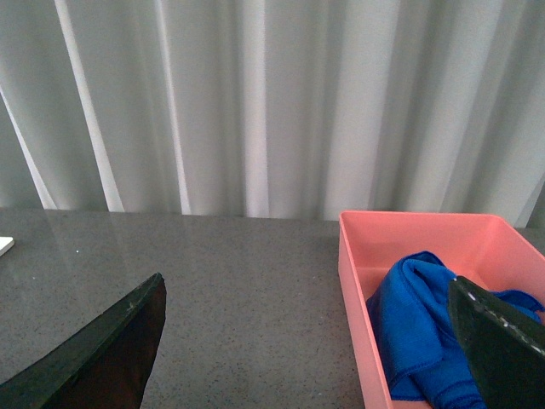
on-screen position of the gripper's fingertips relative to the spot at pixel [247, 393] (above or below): above
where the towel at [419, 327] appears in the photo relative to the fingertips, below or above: below
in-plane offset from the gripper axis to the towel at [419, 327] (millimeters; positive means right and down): [146, 217]
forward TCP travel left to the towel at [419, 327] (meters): 0.170
